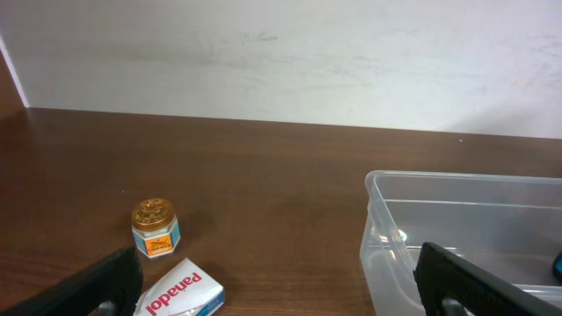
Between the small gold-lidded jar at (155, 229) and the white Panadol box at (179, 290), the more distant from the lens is the small gold-lidded jar.
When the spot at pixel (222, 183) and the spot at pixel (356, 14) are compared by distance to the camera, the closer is the spot at pixel (222, 183).
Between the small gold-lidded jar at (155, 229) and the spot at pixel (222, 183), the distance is 6.0 inches.
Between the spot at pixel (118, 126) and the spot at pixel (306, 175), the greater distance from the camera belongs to the spot at pixel (118, 126).
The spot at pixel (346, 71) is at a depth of 22.8 inches.
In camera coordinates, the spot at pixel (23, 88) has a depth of 23.6 inches.
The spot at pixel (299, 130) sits 23.5 inches from the camera.
